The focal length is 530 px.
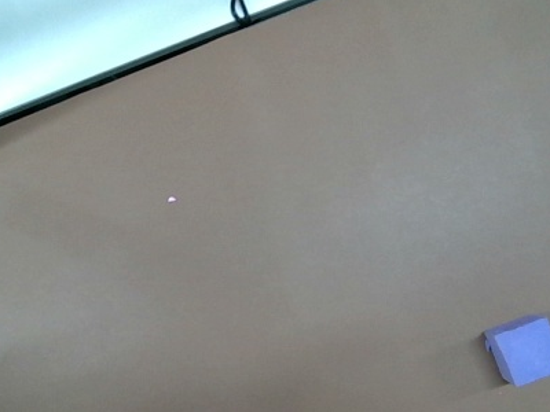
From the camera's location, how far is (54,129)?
2.482 ft

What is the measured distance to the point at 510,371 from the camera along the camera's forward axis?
56.9 centimetres

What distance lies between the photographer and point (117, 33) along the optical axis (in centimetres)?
75.7

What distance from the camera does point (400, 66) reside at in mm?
687

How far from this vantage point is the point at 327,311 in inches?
26.19

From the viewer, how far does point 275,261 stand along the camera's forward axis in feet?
2.242

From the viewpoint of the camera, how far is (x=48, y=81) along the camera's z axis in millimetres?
767

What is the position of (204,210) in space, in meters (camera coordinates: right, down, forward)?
(-0.093, 0.008, 0.707)

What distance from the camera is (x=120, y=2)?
76.2 centimetres

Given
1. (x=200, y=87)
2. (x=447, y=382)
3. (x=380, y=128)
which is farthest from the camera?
(x=200, y=87)

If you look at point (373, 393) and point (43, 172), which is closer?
point (373, 393)

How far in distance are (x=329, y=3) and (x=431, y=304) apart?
1.336 feet

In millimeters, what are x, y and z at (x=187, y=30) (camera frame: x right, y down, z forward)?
(-117, -234, 741)

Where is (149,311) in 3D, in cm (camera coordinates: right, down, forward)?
(-16.8, 14.1, 70.3)

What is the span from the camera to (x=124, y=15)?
75.9cm

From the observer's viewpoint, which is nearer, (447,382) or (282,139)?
(447,382)

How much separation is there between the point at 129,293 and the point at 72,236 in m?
0.114

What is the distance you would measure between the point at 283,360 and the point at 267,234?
164 millimetres

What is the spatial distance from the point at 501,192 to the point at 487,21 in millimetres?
215

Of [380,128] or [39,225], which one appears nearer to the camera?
[380,128]

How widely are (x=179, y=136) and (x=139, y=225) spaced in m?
0.131

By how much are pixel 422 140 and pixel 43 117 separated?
1.701ft

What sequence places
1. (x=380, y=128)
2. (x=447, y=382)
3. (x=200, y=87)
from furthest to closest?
(x=200, y=87)
(x=380, y=128)
(x=447, y=382)
